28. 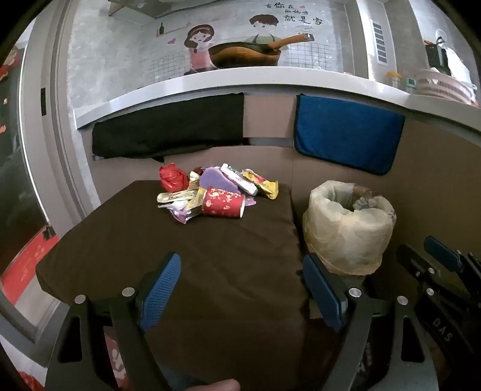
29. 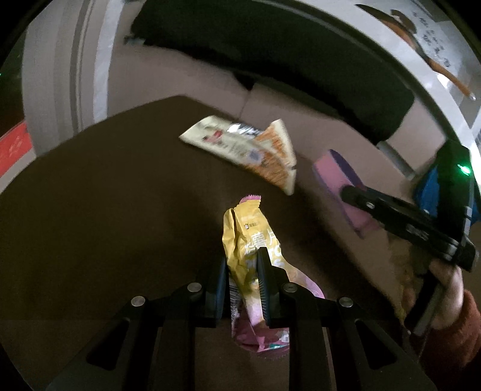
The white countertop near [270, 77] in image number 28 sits 404 mm from the camera.
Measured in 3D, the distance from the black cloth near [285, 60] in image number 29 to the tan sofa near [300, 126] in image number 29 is 141 mm.
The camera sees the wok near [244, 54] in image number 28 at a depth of 519 mm.
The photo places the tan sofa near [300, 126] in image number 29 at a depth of 345 mm.
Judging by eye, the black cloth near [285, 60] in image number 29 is 250 mm from the camera.
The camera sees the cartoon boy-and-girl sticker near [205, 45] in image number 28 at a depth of 801 mm.
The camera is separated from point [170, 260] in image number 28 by 96 mm.
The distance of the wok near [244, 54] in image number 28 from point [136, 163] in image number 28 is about 586 mm.
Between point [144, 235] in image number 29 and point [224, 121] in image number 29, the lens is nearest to point [144, 235] in image number 29.
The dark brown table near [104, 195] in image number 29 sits 147 mm from the camera.
